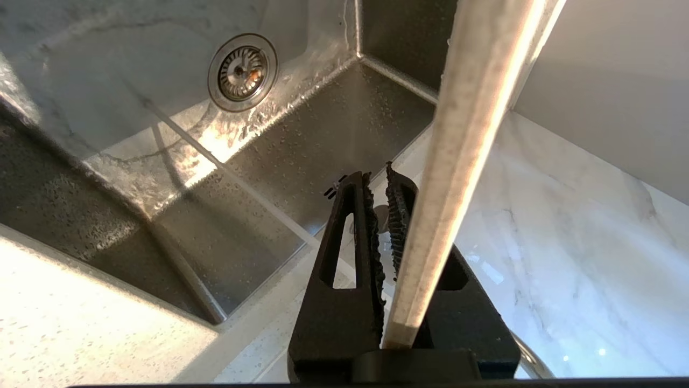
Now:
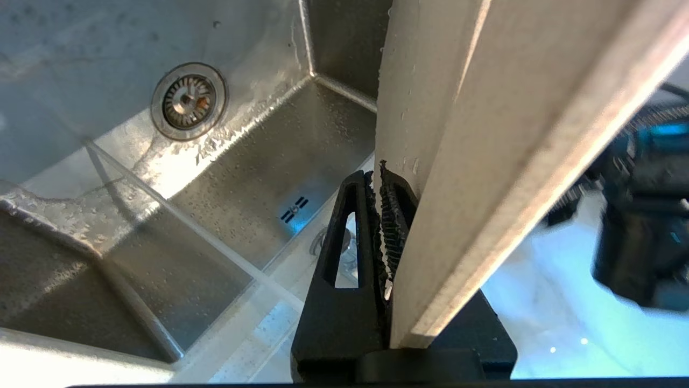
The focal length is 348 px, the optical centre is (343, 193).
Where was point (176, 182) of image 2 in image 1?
[223, 152]
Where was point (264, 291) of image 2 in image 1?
[304, 264]
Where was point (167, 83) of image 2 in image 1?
[224, 53]
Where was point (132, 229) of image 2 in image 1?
[180, 196]
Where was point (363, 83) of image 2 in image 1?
[411, 66]
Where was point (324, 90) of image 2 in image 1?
[370, 71]
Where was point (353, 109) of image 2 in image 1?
[399, 92]
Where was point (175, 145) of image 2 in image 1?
[226, 116]
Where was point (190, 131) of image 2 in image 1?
[241, 103]
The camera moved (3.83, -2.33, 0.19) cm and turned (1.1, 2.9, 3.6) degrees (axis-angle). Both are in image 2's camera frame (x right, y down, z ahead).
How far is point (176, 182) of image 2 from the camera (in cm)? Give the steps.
In image 1: (223, 152)
Lens distortion: small
Corrected for the turn = (223, 152) rotated by (-1.1, -2.9, -3.6) degrees = (201, 166)
Shift in x = 201 - 176 = 25 px
Pixels from centre = 201 - 343 = -142 px
Depth = (focal length * move right - pixels from centre * move ahead) / shift = (348 * 3.83 - (-142) * 0.19) / 25 = (1332.84 - (-26.98)) / 25 = 1359.82 / 25 = 54.4 cm
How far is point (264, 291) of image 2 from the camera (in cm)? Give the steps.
In image 1: (304, 264)
Lens distortion: small
Corrected for the turn = (304, 264) rotated by (-1.1, -2.9, -3.6) degrees = (291, 274)
Shift in x = 291 - 264 = 27 px
Pixels from centre = 291 - 343 = -52 px
Depth = (focal length * move right - pixels from centre * move ahead) / shift = (348 * 3.83 - (-52) * 0.19) / 27 = (1332.84 - (-9.88)) / 27 = 1342.72 / 27 = 49.7 cm
